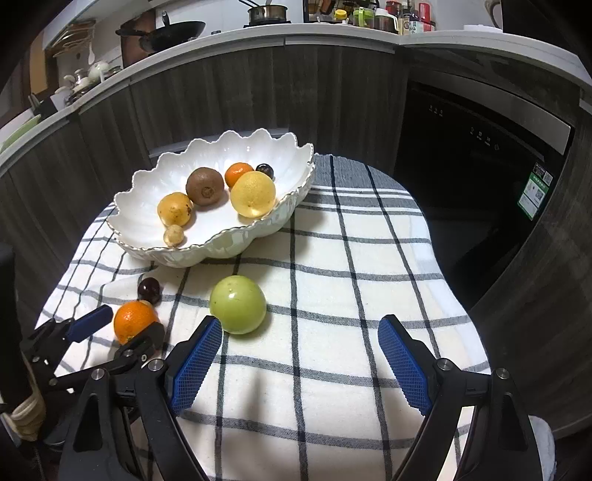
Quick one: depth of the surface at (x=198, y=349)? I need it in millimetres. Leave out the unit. 84
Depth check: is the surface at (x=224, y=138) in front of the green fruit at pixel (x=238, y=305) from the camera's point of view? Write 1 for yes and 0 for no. 0
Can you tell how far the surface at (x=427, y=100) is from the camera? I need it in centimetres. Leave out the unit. 44.9
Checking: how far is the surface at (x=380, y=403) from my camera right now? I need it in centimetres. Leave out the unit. 13.8
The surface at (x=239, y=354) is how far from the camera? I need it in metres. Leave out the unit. 0.172
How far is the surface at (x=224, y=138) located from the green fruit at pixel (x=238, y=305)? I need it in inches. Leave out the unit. 12.5
